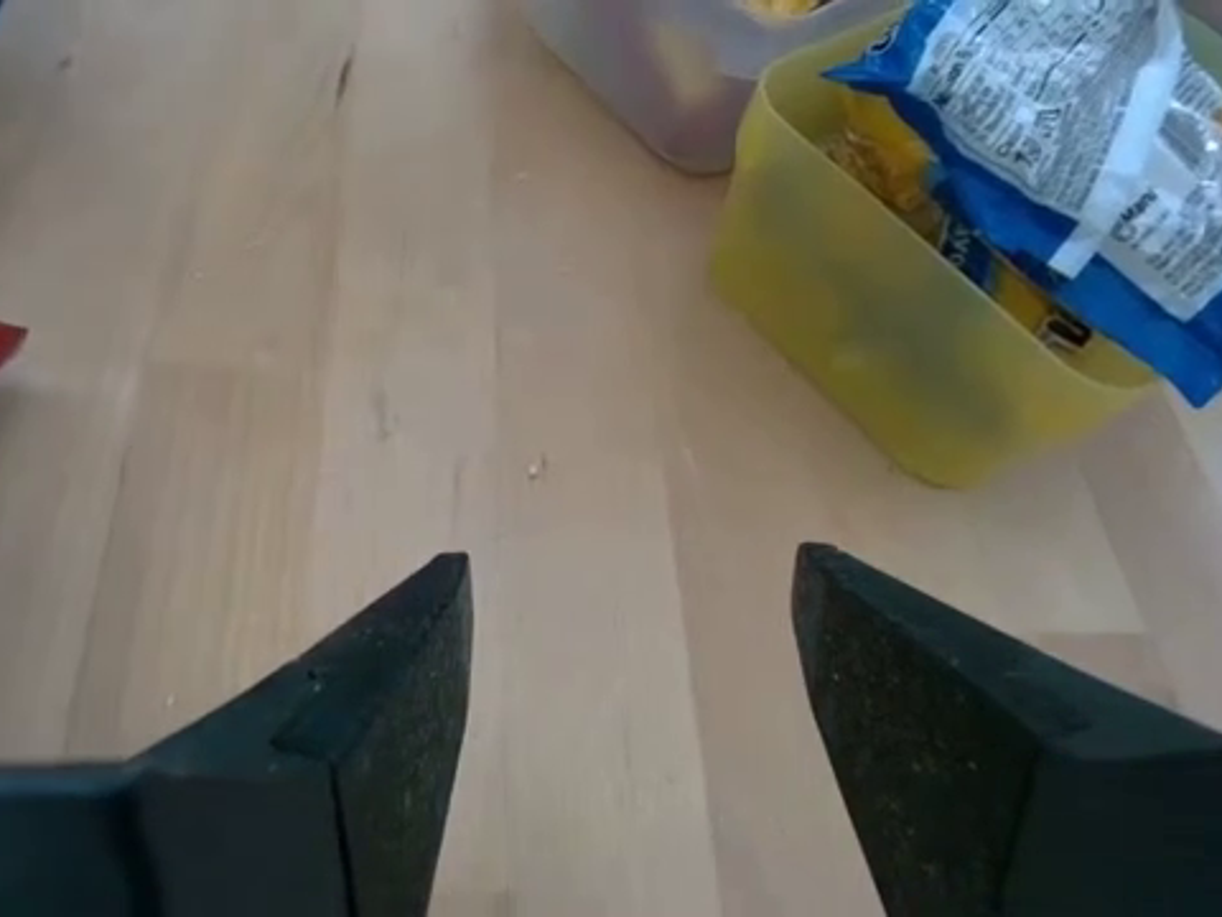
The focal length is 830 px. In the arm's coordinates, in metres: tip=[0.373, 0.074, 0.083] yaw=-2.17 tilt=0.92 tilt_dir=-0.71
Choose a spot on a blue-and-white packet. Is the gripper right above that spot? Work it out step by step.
Blue-and-white packet: pixel (1088, 128)
Where the gripper would land: (531, 757)
Offset right in the image ≈ 0.116 m
Offset up in the image ≈ 0.126 m
Image right, in the arm's axes = (cos(yaw), sin(yaw)) = (cos(-2.17), sin(-2.17)) = (-0.564, -0.826)
Image up, in the arm's axes = (-sin(yaw), cos(yaw)) = (0.826, -0.564)
Move = offset right × image right + offset up × image up = 0.116 × (-0.564, -0.826) + 0.126 × (0.826, -0.564) = (0.039, -0.167) m
Target = tip + move = (0.373, 0.074) + (0.039, -0.167) = (0.412, -0.093) m
Distance to move = √(0.039² + (-0.167)²) = 0.171 m
Lined up (within 0.02 m)? 0.171 ≥ 0.02, so no
